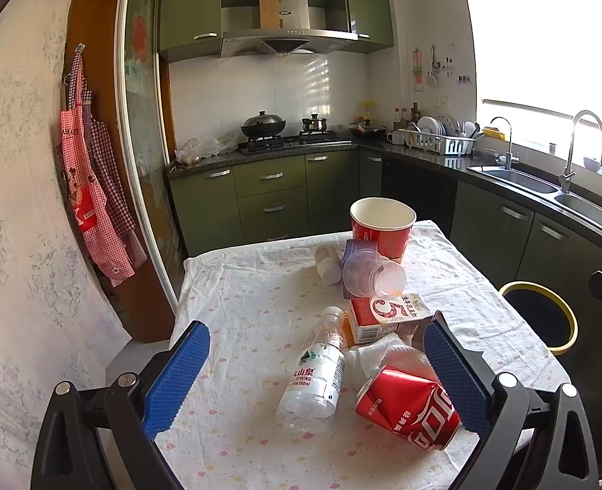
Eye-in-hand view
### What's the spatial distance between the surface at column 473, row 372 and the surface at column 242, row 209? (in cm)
166

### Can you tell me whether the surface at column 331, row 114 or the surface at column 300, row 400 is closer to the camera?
surface at column 300, row 400

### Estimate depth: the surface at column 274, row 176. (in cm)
163

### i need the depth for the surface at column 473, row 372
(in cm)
6

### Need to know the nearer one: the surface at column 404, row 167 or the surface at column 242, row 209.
surface at column 404, row 167

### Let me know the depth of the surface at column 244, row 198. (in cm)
163

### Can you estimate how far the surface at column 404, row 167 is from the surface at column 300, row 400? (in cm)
135

